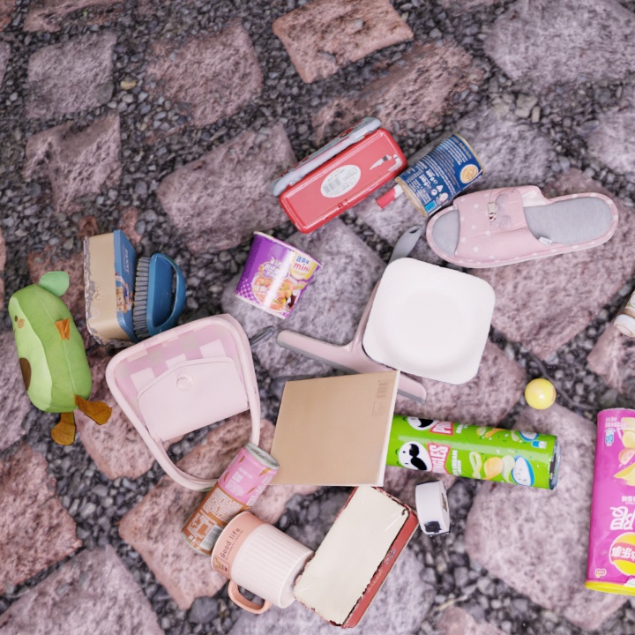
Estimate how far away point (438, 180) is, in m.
1.156
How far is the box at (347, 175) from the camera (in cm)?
126.0
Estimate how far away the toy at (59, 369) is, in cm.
117.4
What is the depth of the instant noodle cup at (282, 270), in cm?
117.5
